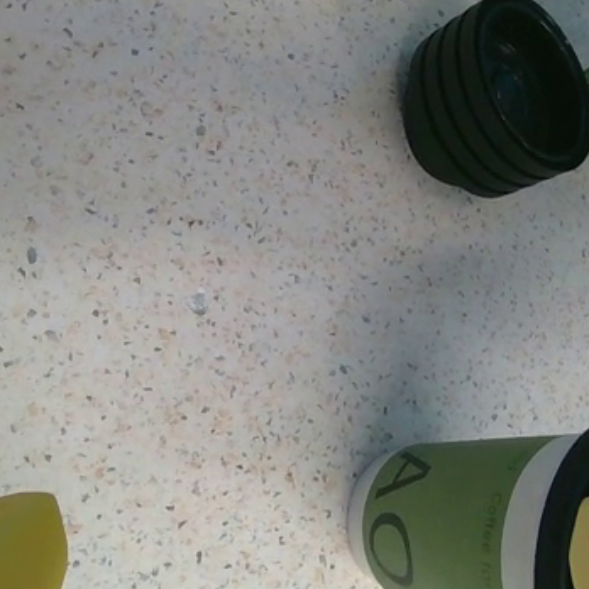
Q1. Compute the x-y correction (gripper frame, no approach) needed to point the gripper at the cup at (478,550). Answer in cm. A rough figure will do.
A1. Right: 5cm / down: 9cm.

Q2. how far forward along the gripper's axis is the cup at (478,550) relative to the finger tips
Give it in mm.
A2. ~80mm.

